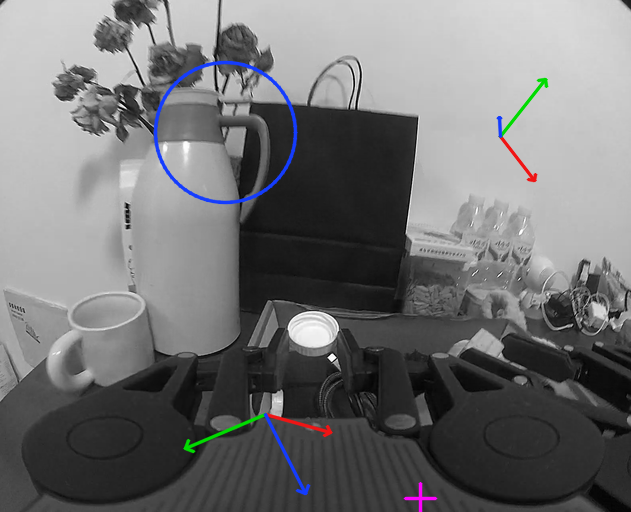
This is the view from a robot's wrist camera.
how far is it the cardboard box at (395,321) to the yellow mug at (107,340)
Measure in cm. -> 32.0
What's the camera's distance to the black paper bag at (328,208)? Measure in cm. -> 42.9
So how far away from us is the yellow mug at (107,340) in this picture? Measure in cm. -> 22.9
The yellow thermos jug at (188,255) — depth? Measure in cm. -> 29.7
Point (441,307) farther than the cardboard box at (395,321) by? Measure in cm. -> 9.8
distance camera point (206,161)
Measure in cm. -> 29.5
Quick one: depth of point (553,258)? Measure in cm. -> 55.1
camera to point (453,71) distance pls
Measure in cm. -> 45.3
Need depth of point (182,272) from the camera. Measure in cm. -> 29.7
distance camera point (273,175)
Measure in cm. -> 42.3
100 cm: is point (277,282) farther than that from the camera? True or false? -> false
